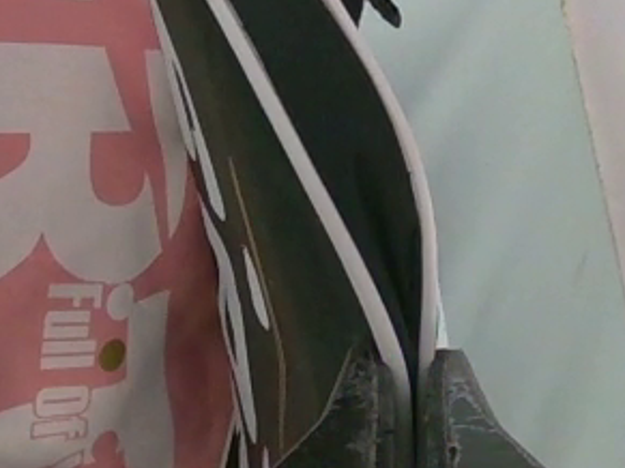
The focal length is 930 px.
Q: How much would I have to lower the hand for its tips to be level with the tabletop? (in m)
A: 0.199
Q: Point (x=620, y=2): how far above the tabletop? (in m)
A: 0.034
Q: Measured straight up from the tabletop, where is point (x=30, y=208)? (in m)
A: 0.022
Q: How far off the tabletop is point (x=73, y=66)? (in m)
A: 0.025
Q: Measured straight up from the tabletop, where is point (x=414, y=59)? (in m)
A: 0.000
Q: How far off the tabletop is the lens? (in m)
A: 0.270
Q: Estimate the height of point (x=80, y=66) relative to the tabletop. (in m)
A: 0.026
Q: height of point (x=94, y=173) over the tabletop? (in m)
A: 0.025
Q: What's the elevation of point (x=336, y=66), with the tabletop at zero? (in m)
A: 0.180
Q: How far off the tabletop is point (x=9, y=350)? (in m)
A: 0.020
